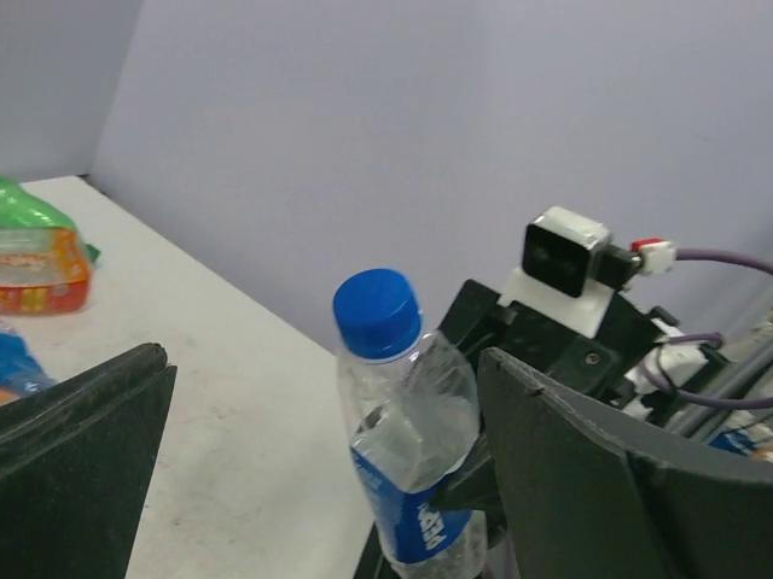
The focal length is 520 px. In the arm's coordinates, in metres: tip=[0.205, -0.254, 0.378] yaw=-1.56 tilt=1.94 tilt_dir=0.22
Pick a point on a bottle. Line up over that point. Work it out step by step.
Bottle: at (407, 386)
Spot straight below the gripper: below the picture
Error right in the picture ≈ 0.047 m
Error up in the picture ≈ 0.042 m
Picture right, in the arm's axes = (cos(yaw), sin(yaw)) = (cos(-1.56), sin(-1.56)) = (0.011, -1.000)
Picture up, in the arm's axes = (-sin(yaw), cos(yaw)) = (1.000, 0.011)
Move = error right × picture right + error up × picture up = 0.047 × (0.011, -1.000) + 0.042 × (1.000, 0.011) = (0.043, -0.047) m
New position = tip + move = (0.205, -0.254) + (0.043, -0.047) = (0.248, -0.301) m
Distance to move = √(0.043² + (-0.047)²) = 0.064 m
Lined up before the move (within 0.02 m)? 0.064 ≥ 0.02, so no
